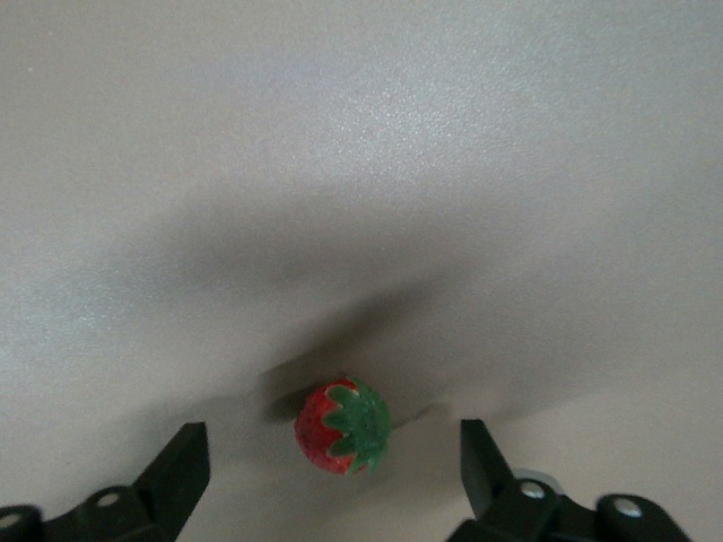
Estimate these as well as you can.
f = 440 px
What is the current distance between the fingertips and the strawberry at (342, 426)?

2.5 centimeters.

